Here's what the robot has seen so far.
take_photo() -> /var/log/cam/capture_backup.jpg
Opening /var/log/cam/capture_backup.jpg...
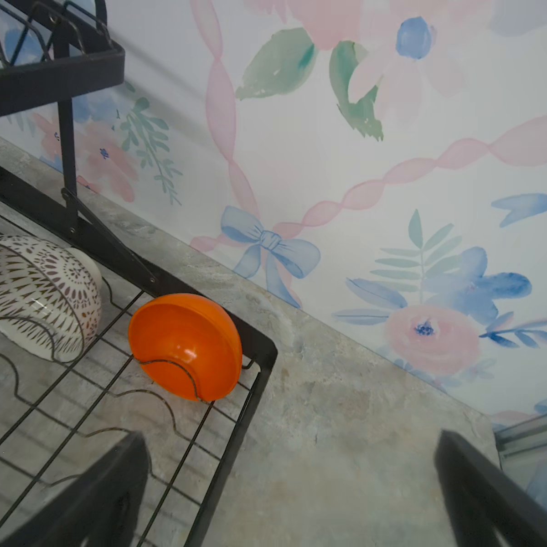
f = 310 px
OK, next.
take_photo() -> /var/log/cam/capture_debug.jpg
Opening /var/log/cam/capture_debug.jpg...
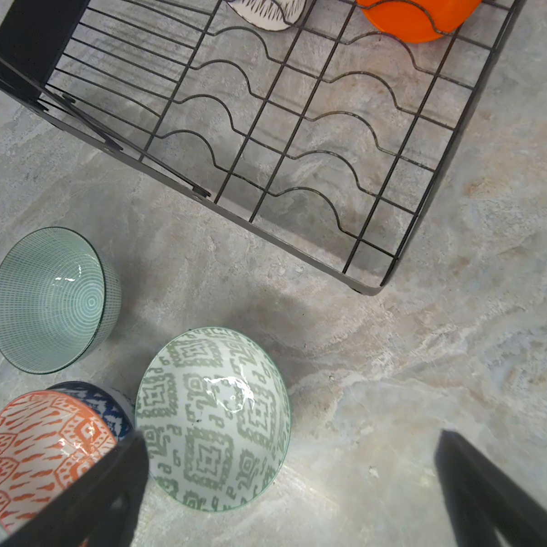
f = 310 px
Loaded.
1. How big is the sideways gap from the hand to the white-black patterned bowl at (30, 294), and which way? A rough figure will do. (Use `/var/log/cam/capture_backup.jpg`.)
For the white-black patterned bowl at (30, 294): 10 inches left.
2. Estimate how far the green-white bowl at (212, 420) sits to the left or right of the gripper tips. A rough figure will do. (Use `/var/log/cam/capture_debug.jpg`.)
3 inches left, more or less.
